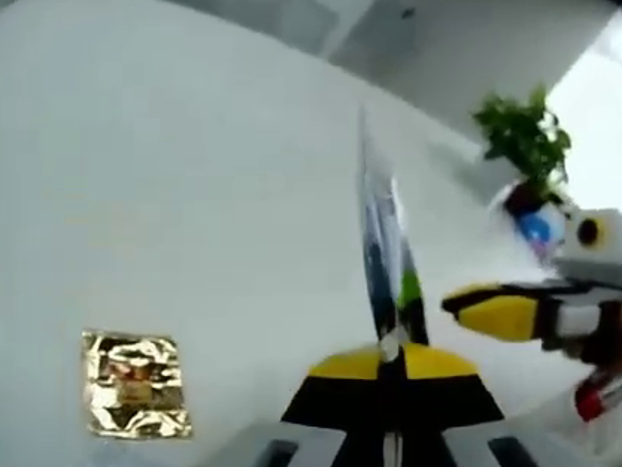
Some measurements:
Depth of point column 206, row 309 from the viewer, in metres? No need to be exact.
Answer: 0.21 m
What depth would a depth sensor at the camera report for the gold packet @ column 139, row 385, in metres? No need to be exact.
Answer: 0.15 m
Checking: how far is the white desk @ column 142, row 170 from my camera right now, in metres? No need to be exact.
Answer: 0.25 m
